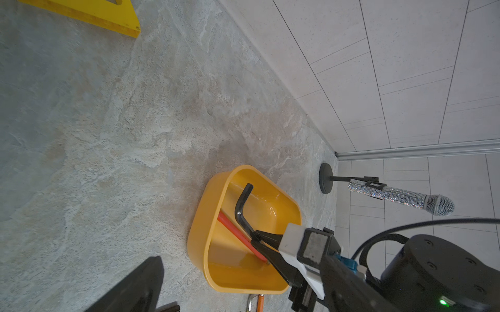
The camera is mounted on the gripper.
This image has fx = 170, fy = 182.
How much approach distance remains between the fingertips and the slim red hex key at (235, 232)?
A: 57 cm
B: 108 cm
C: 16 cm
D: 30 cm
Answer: C
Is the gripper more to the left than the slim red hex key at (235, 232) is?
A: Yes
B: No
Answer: B
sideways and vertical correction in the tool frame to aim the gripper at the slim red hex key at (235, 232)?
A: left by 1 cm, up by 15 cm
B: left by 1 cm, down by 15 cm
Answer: B
